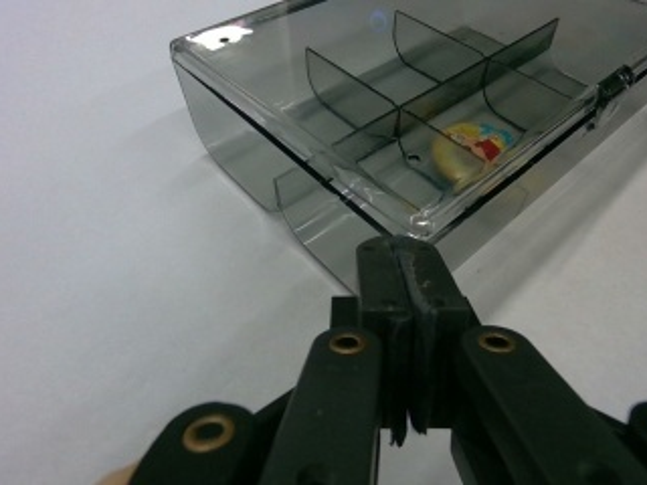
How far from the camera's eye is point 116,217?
0.589ft

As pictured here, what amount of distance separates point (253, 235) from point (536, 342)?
0.354 feet

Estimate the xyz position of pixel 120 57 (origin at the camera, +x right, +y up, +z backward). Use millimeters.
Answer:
(-113, 103, -253)

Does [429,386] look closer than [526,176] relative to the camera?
Yes

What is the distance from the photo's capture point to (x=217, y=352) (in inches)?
5.61

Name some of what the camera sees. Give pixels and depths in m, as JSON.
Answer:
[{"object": "badge", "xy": [474, 148], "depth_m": 0.184}]

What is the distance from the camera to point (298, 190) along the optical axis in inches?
5.47

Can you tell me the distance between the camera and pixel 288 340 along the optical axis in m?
0.144

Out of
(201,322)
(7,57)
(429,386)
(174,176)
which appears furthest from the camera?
(7,57)

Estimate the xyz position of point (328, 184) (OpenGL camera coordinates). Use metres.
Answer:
(0.002, 0.016, -0.122)

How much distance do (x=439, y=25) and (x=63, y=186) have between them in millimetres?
219

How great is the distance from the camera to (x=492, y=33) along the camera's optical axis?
0.253m

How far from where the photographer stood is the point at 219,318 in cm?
15.0

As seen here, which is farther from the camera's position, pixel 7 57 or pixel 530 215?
pixel 7 57

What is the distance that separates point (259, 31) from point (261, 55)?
0.44 inches

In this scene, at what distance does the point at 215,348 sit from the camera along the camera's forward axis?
0.144 m

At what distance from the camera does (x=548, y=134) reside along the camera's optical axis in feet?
0.414

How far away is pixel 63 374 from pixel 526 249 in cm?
16.3
